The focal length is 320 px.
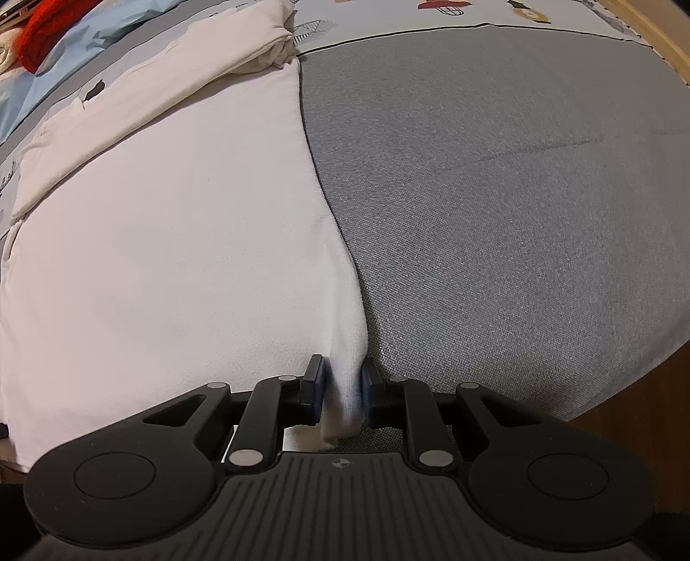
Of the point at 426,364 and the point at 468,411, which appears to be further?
the point at 426,364

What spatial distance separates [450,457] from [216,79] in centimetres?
36.9

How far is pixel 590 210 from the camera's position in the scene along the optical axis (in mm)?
179

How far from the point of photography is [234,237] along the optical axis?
0.676ft

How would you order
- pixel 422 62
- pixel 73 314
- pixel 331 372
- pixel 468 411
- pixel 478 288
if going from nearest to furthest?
pixel 468 411 < pixel 331 372 < pixel 478 288 < pixel 73 314 < pixel 422 62

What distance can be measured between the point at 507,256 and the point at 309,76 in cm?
23.4

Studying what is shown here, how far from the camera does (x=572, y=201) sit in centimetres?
18.3

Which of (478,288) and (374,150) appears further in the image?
(374,150)

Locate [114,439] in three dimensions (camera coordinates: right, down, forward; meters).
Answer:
(-0.051, 0.034, 0.053)

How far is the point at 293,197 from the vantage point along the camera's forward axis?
0.209m

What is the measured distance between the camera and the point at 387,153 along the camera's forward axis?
0.212 metres

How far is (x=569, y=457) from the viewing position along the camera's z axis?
4.9 centimetres

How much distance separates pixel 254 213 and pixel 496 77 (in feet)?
0.823

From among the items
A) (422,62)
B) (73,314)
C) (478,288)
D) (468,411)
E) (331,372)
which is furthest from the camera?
(422,62)

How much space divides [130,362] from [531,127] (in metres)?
0.354

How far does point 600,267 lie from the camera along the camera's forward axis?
0.166 metres

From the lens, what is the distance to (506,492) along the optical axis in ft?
0.145

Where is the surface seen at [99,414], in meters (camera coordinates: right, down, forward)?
(-0.172, 0.089, 0.168)

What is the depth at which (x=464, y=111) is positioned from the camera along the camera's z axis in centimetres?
21.7

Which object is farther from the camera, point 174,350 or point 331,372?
point 174,350

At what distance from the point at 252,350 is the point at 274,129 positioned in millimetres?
173

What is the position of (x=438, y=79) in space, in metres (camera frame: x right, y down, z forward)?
(0.085, -0.185, 0.232)

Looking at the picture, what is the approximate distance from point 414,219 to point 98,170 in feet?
1.081
